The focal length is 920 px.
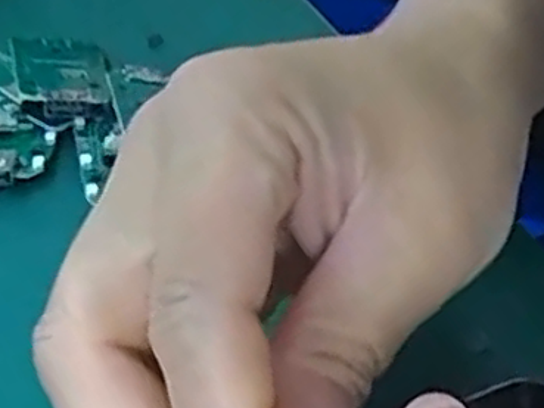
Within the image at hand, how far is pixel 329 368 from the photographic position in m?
0.155

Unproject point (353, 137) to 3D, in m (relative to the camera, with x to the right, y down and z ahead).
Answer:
(0.014, -0.011, 0.158)

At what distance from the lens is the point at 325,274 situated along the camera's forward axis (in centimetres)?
16.2

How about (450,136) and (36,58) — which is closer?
(450,136)

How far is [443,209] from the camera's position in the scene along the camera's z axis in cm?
16.6

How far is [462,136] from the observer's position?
0.570 feet

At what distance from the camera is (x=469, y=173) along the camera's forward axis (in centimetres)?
17.1

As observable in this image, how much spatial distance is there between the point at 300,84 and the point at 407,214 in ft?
0.098

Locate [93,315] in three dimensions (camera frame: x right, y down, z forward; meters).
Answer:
(-0.029, 0.018, 0.150)

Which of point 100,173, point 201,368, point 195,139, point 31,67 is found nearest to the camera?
point 201,368

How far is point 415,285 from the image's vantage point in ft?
0.532

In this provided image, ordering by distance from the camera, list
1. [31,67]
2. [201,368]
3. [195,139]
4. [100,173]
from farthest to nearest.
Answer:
[31,67], [100,173], [195,139], [201,368]

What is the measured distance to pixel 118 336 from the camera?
0.491 feet

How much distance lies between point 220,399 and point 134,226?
37 mm

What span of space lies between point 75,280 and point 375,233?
2.05 inches

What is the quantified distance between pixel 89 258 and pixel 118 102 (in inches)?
5.77

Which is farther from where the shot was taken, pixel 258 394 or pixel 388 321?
pixel 388 321

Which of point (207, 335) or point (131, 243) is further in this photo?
point (131, 243)

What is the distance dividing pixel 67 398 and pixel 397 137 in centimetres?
7.2

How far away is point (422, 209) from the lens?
0.163m

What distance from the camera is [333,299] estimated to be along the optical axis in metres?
0.159

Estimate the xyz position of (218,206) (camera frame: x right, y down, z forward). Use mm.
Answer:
(-8, 0, 144)
